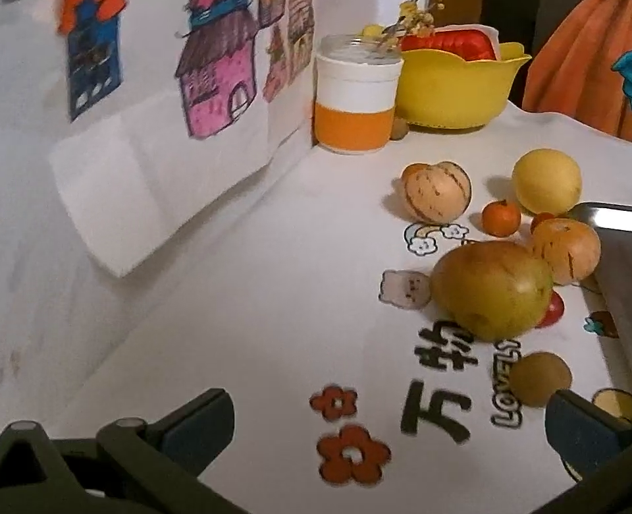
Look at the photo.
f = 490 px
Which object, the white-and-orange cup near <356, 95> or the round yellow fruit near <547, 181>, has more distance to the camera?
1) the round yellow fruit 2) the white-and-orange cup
2) the white-and-orange cup
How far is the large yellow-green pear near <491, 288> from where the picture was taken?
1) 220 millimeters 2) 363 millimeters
1) 220 millimeters
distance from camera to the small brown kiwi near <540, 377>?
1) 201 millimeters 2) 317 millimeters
1) 201 millimeters
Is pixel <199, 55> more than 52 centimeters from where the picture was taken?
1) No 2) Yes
1) No
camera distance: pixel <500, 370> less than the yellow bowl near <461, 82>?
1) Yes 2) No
1) Yes
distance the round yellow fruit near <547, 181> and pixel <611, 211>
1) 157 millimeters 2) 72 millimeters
2) 72 millimeters
